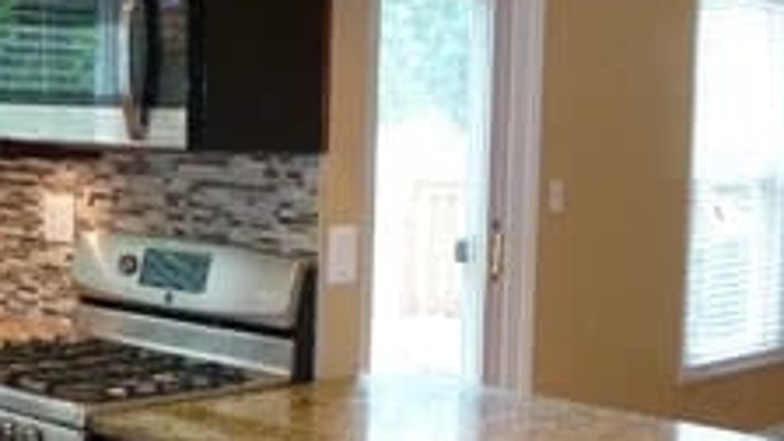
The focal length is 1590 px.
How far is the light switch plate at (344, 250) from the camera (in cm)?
342.2
